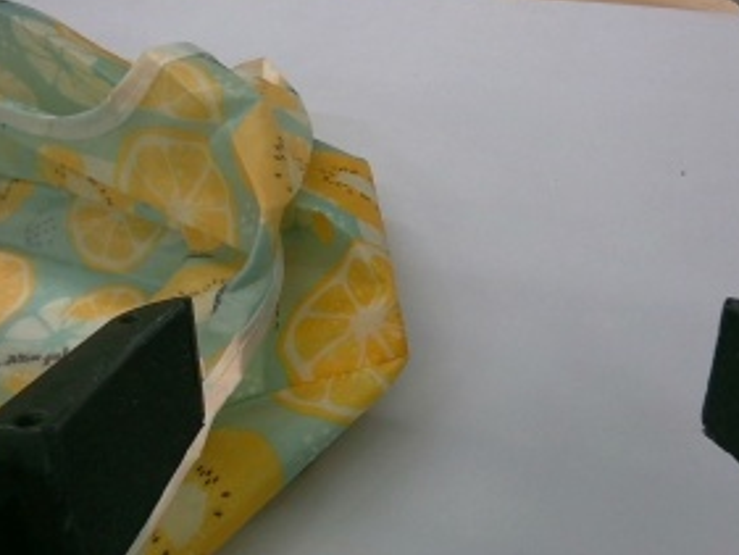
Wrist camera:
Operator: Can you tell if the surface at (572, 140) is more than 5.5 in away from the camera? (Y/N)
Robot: Y
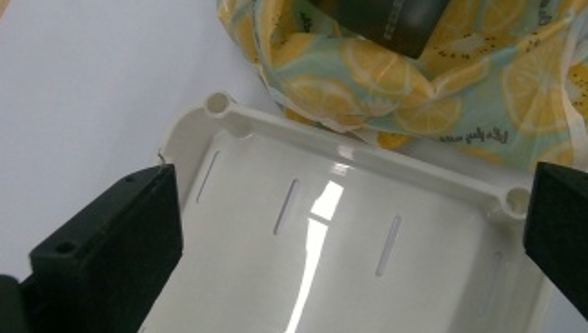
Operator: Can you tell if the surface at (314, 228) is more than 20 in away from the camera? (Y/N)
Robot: N
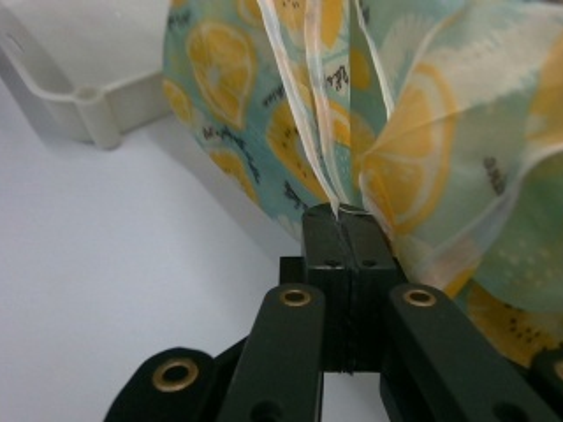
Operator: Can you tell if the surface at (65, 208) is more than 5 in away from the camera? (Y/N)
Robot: Y
